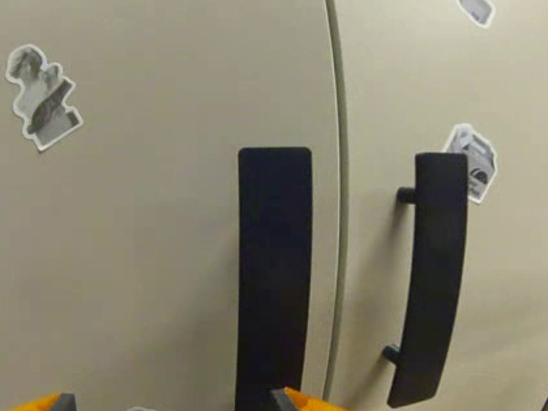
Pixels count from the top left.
what is distance of point (x=283, y=244) to the camera
Tell me briefly. The distance from the camera to point (x=283, y=244) is 17.6 cm.
I want to know how far point (x=34, y=3) is from point (x=441, y=392). Tell me briefly. As the crow flies, point (x=34, y=3) to point (x=441, y=392) is 37.1 cm.
what's the real distance point (x=182, y=256) to point (x=235, y=37)
Tell me briefly. Point (x=182, y=256) and point (x=235, y=37) are 13.3 cm apart.
Check if point (x=441, y=392) is closer to camera than point (x=235, y=37). Reply YES or NO. NO.
How far is it from point (x=154, y=50) over to point (x=283, y=244)? Tell me briefly. The estimated distance from point (x=283, y=244) to point (x=154, y=50) is 12.9 cm.
Work out how far point (x=34, y=3) is from the camera's viewpoint. Tell me briefly. In this image, the depth of point (x=34, y=3) is roughly 18.2 cm.
